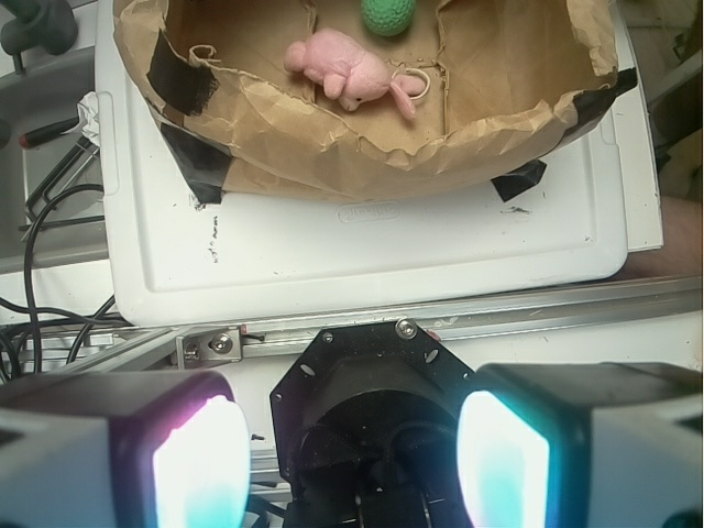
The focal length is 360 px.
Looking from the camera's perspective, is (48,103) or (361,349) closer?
(361,349)

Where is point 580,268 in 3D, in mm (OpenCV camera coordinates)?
(199, 0, 284)

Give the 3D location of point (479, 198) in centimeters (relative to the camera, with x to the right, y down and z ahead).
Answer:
(11.7, -5.7, 29.0)

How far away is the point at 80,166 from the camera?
41.1 cm

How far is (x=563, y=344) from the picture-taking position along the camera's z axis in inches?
11.24

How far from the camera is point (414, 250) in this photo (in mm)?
292

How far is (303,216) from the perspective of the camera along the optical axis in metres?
0.297

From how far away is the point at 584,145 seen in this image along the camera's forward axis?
0.286 metres

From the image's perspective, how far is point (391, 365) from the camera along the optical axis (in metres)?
0.255

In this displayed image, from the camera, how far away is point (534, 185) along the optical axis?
284 mm

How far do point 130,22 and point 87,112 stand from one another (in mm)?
235

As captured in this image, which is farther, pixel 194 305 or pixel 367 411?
pixel 194 305

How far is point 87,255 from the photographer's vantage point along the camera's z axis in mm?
325

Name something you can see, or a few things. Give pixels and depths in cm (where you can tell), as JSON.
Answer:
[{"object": "small round mint-green crocheted ball", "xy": [387, 14]}, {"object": "pink plush bunny", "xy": [349, 69], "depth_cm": 25.4}, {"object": "crumpled brown paper bag", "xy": [329, 143], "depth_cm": 15.9}]

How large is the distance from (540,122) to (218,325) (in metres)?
0.263

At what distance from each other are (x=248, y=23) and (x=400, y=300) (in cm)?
25.7

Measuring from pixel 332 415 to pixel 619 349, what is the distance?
24.9 centimetres

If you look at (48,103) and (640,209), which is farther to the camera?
(48,103)
